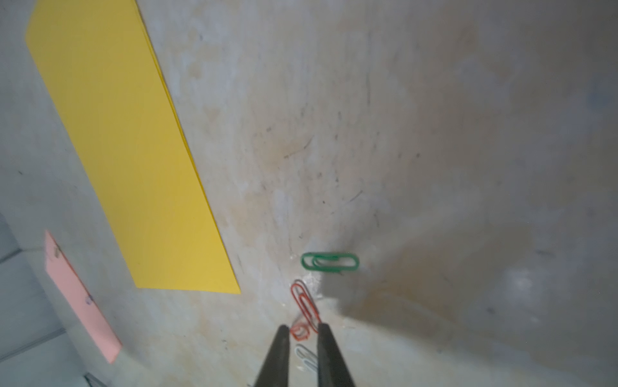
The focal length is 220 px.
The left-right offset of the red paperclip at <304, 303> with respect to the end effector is 0.1 centimetres left.
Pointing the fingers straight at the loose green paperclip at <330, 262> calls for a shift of 1.0 centimetres right and 2.5 centimetres up.
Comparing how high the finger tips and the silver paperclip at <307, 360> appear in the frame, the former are higher.
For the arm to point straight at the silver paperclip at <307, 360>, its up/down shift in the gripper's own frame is 3.8 centimetres down.
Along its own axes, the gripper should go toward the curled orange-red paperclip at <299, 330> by 0.4 centimetres left and 2.0 centimetres down.
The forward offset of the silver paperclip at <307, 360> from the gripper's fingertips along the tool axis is 1.0 centimetres.
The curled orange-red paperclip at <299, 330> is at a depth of 11.7 centimetres.
